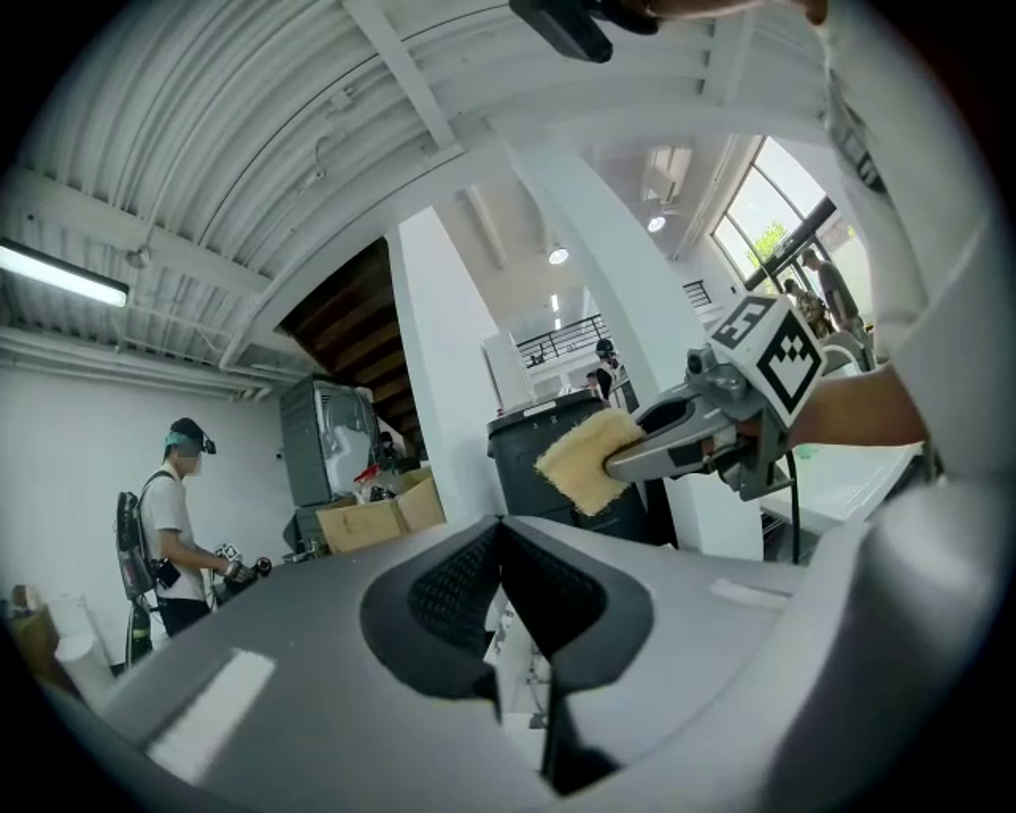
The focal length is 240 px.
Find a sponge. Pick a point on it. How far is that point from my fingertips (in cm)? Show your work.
Where the fingertips would meet: pixel (519, 513), depth ≈ 11.0 cm
Sponge: pixel (573, 464), depth ≈ 20.0 cm
Forward = object depth - fingertip depth = 20.0 - 11.0 = 9.0 cm
Right of the fingertips ≈ 5.3 cm
Down from the fingertips ≈ 0.0 cm
Distance = sqrt(forward^2 + right^2 + down^2) = sqrt(9.0^2 + 5.3^2 + 0.0^2) = 10.4 cm
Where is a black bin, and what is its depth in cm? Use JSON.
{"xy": [519, 435], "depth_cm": 99.4}
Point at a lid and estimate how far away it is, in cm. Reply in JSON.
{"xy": [583, 396], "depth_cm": 91.9}
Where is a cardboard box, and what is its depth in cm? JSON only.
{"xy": [351, 526], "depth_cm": 80.5}
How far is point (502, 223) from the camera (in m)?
4.051
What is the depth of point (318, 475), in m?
1.260
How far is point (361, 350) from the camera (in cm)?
211.8
